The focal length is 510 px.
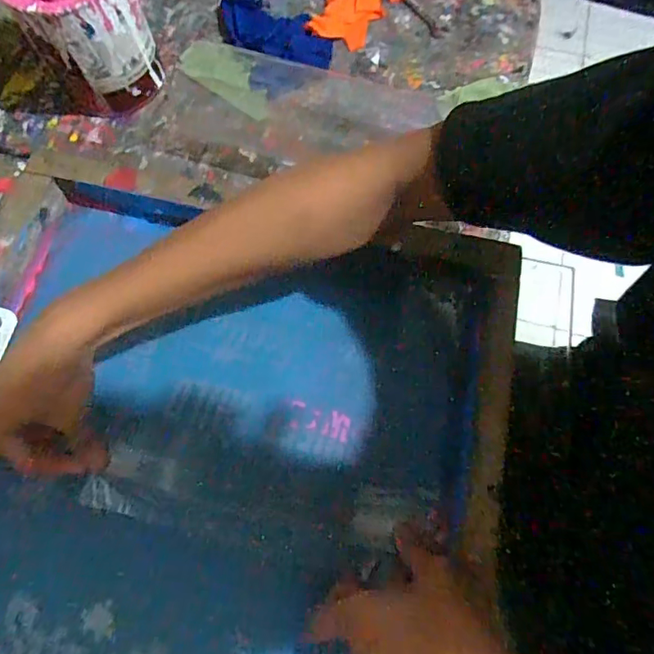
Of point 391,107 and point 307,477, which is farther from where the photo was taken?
point 391,107

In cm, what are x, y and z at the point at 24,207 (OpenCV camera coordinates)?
(-28.0, -11.1, 45.8)

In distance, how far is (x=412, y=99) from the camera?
0.523 meters

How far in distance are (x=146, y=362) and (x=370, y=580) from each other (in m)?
0.242

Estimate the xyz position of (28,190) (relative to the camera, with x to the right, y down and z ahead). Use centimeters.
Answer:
(-28.0, -12.9, 46.3)

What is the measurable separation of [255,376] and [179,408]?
6.7cm

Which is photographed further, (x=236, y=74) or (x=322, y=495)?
(x=236, y=74)

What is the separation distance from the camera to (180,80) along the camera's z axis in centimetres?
53.6

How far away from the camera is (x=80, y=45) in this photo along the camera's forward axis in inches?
16.91

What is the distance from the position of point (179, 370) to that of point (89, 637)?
0.192 m

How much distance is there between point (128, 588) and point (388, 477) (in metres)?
0.206

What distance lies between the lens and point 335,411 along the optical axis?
0.440 meters

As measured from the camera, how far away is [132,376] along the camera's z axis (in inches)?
17.34

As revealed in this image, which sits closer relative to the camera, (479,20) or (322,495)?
(322,495)

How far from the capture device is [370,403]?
0.440 meters

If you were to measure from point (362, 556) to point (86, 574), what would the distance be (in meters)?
0.203

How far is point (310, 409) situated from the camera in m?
0.441

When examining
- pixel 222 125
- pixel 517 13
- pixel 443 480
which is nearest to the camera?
pixel 443 480

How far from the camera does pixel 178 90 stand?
533 millimetres

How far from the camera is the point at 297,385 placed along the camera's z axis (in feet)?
1.463

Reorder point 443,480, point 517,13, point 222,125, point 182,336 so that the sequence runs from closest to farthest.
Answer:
point 443,480
point 182,336
point 222,125
point 517,13

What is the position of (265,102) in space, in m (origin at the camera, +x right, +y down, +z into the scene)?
(-0.066, -0.240, 0.519)
